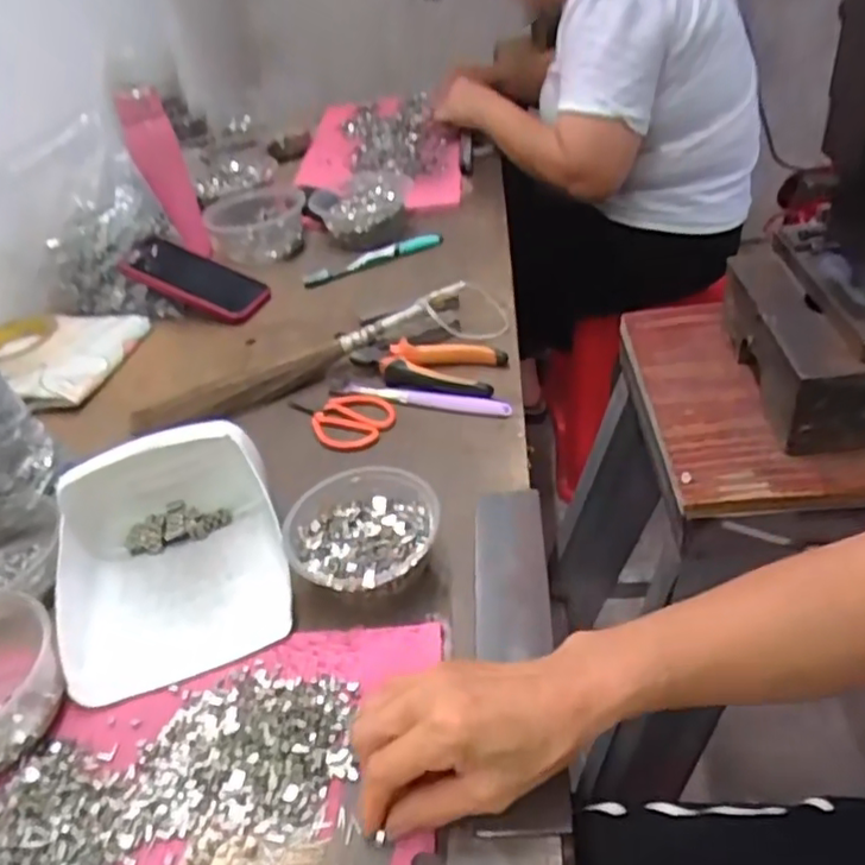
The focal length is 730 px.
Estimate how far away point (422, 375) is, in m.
0.692
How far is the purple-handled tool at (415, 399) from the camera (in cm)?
67.8
